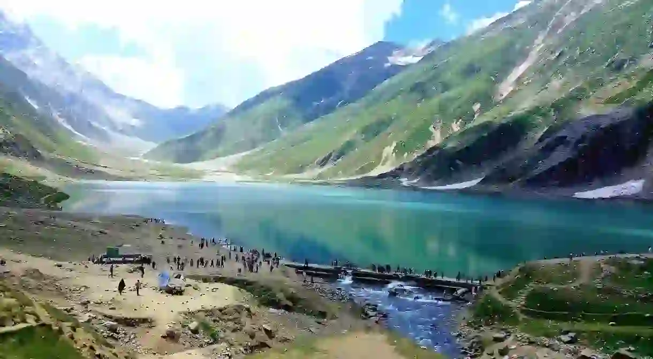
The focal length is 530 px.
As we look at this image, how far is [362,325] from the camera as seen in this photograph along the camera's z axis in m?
45.6

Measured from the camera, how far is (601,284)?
151 feet

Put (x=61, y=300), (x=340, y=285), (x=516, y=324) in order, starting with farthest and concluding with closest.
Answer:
(x=340, y=285) > (x=516, y=324) > (x=61, y=300)

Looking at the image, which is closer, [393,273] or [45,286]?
[45,286]

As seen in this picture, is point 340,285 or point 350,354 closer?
point 350,354

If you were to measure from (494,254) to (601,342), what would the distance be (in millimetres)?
41631

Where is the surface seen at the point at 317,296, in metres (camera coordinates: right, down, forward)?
(-0.93, 11.62, 52.31)

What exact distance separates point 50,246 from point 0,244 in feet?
19.2

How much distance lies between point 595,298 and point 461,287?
17.2 metres

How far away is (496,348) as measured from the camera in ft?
129

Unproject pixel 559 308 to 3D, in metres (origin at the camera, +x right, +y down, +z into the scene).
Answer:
(19.59, 10.87, 44.25)

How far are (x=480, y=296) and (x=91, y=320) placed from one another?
1440 inches

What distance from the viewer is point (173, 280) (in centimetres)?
4341

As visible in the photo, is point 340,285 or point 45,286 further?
point 340,285

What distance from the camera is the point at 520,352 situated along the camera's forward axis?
37.2 m

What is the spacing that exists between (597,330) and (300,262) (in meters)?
41.1

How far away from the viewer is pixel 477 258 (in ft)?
252

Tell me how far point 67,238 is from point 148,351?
49.2m

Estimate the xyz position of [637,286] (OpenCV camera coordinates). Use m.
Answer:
(26.54, 9.14, 44.88)

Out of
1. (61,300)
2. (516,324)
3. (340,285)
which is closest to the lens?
(61,300)

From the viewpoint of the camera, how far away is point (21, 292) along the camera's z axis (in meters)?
25.2

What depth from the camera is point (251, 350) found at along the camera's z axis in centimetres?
3431

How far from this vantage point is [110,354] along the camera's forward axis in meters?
23.9
